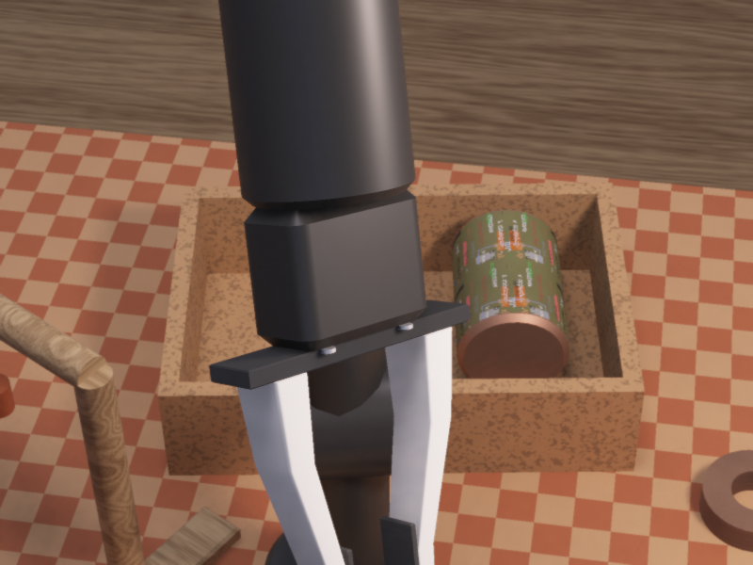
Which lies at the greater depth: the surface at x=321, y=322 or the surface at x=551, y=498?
The surface at x=551, y=498
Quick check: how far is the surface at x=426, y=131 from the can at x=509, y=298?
147.5 centimeters
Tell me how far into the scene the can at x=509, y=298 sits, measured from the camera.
113.8 centimeters
